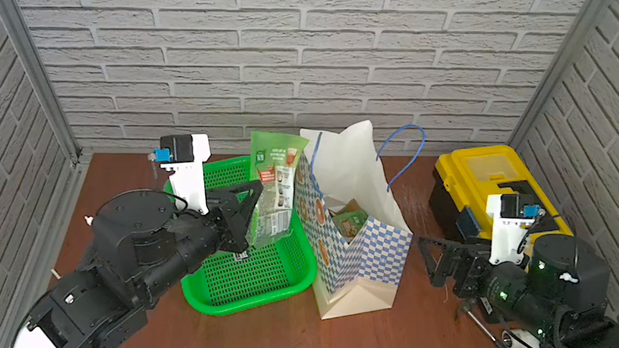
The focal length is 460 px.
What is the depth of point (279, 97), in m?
1.131
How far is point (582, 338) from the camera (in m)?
0.480
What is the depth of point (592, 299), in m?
0.472
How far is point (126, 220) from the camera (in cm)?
41.2
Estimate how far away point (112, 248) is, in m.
0.398
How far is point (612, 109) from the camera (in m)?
0.897
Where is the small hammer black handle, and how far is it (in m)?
(466, 305), 0.945 m
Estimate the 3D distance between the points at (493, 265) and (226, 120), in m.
0.776
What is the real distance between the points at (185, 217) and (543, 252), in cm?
39.4
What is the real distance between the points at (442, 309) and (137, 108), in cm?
85.5
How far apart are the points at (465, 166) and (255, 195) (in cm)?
58.3
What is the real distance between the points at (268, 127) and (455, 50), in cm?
48.2
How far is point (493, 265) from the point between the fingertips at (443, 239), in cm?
10.7
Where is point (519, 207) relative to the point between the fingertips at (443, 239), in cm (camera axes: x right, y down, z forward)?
4.6, -5.1, -12.3
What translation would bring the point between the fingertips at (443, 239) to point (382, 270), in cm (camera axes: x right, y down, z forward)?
-5.3, 7.2, 16.1
